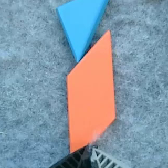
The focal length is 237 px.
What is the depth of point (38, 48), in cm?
13.8
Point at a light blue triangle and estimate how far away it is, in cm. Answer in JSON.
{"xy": [84, 16], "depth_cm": 12.9}
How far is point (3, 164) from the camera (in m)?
0.136
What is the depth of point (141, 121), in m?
0.129
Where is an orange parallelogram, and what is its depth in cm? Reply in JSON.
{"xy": [91, 99], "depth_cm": 12.4}
